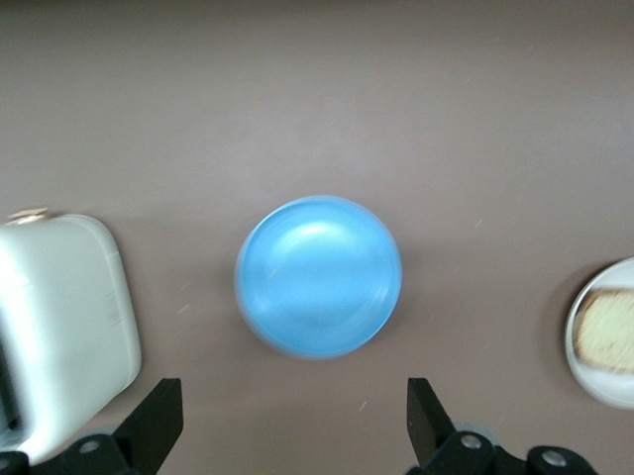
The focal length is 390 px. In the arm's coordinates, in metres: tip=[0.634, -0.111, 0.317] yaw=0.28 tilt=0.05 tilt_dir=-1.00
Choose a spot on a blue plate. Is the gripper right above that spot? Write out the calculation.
Blue plate: at (319, 276)
Going straight down, the gripper lands at: (308, 257)
Error right in the image: about 0.012 m
Error up in the image: about -0.025 m
Image right, in the arm's axes = (cos(yaw), sin(yaw)) = (cos(0.28), sin(0.28)) = (0.961, 0.276)
Image up, in the arm's axes = (-sin(yaw), cos(yaw)) = (-0.276, 0.961)
Move = error right * image right + error up * image up = 0.012 * (0.961, 0.276) + (-0.025) * (-0.276, 0.961) = (0.018, -0.021) m
Target = tip + move = (0.634, -0.111) + (0.018, -0.021) = (0.652, -0.132) m
Distance to move = sqrt(0.018^2 + (-0.021)^2) = 0.028 m
Lined up (within 0.02 m)? 0.028 >= 0.02, so no
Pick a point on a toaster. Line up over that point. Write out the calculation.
Toaster: at (61, 331)
Going straight down, the gripper lands at: (308, 257)
Error right in the image: about -0.232 m
Error up in the image: about -0.043 m
Image right, in the arm's axes = (cos(yaw), sin(yaw)) = (cos(0.28), sin(0.28)) = (0.961, 0.276)
Image up, in the arm's axes = (-sin(yaw), cos(yaw)) = (-0.276, 0.961)
Move = error right * image right + error up * image up = -0.232 * (0.961, 0.276) + (-0.043) * (-0.276, 0.961) = (-0.211, -0.105) m
Target = tip + move = (0.634, -0.111) + (-0.211, -0.105) = (0.423, -0.216) m
Distance to move = sqrt((-0.211)^2 + (-0.105)^2) = 0.236 m
Lined up to begin with (within 0.02 m)? 0.236 >= 0.02, so no
